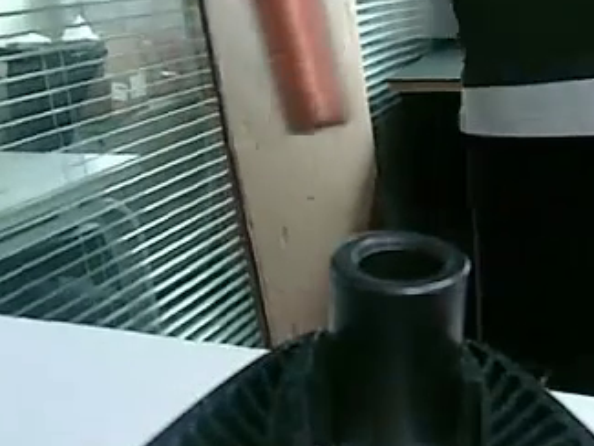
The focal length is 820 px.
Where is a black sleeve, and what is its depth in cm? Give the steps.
Position in the image: (399, 348)
Edge pixels: (332, 366), (462, 370)
Size in pixels = sqrt((462 - 332)^2 + (370 - 366)^2) = 130 px
Physical size ≈ 2.1 cm
Depth = focal length * physical size / size in pixels = 820 * 2.1 / 130 = 13.2 cm
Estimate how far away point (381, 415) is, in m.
0.129
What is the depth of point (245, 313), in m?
1.650
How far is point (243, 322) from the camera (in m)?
1.645
